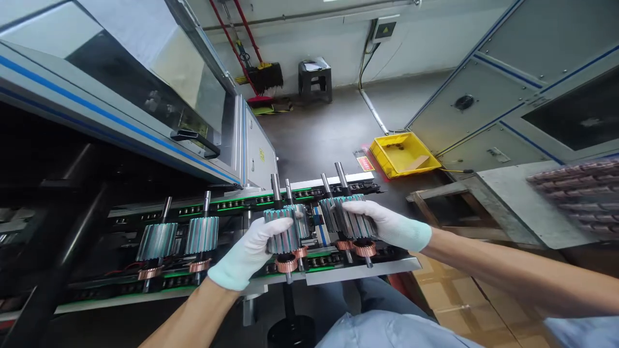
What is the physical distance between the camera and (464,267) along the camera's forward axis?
0.665 feet

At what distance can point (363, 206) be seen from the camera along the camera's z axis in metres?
0.221

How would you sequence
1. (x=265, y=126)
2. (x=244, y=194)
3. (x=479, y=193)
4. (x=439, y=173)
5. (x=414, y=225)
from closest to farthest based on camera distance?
(x=414, y=225) < (x=244, y=194) < (x=479, y=193) < (x=439, y=173) < (x=265, y=126)

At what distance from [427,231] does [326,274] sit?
0.224m

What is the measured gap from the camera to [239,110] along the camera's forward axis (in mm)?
703

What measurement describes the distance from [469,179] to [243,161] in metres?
1.046

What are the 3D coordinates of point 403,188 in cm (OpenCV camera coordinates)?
(84.0, 16.4, 129.2)

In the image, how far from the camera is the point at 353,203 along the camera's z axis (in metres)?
0.226

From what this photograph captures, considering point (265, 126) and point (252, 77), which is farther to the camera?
point (265, 126)

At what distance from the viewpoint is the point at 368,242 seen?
25.3cm

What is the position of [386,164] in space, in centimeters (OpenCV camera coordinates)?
(70.1, -10.1, 131.4)

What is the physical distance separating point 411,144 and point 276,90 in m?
1.698

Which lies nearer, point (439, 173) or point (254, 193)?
point (254, 193)

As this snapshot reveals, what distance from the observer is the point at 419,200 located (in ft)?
3.542

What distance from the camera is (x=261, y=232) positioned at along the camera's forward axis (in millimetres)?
216

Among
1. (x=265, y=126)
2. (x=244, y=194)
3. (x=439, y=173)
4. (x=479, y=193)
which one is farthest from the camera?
(x=265, y=126)

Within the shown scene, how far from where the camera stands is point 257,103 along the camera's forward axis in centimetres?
177.7

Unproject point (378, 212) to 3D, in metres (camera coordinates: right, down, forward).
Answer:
(0.107, 0.075, 0.222)

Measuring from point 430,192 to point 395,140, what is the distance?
2.335 feet

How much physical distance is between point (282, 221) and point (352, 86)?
2329 mm

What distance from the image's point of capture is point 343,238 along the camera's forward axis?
11.37 inches

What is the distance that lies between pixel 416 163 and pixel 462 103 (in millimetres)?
584
